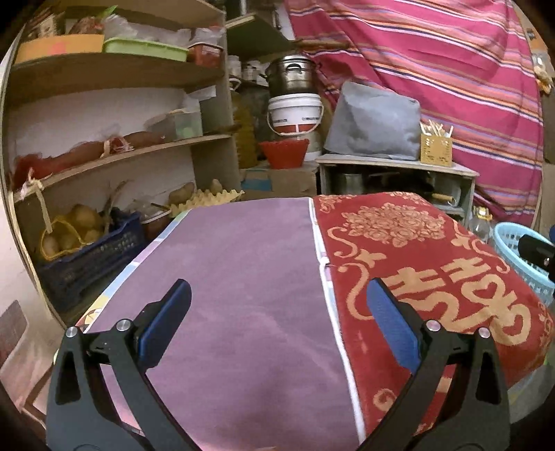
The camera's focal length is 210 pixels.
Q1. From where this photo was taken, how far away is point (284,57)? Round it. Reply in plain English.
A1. The camera sees point (284,57) at a depth of 89 centimetres.

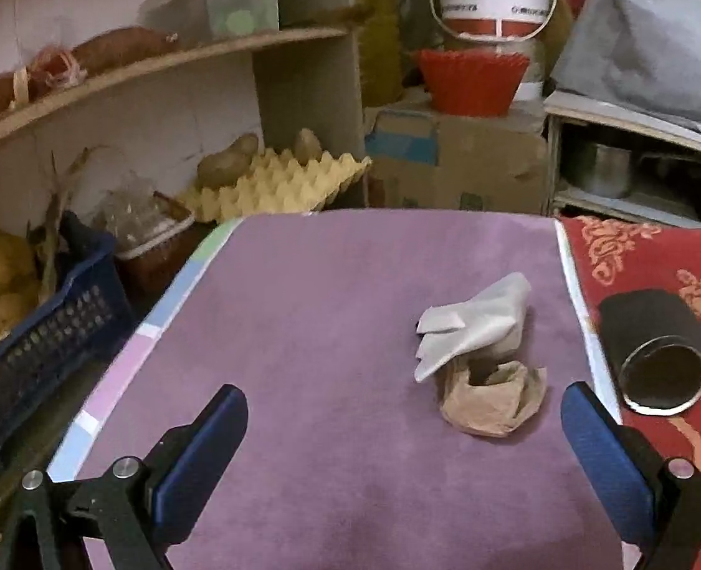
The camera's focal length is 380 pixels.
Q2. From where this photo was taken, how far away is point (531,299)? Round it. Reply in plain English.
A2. The camera sees point (531,299) at a depth of 27 centimetres.

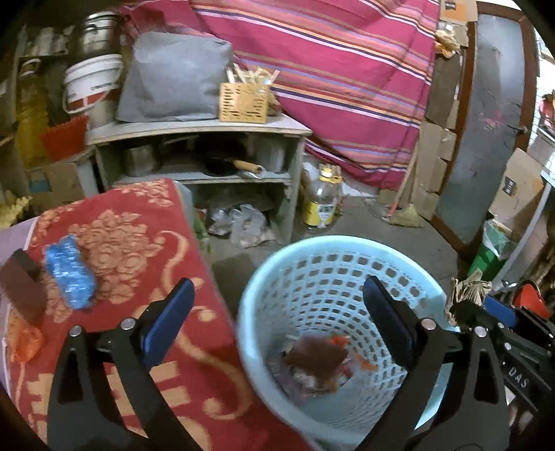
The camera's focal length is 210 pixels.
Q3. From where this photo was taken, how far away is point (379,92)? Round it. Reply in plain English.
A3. The camera sees point (379,92) at a depth of 93 centimetres.

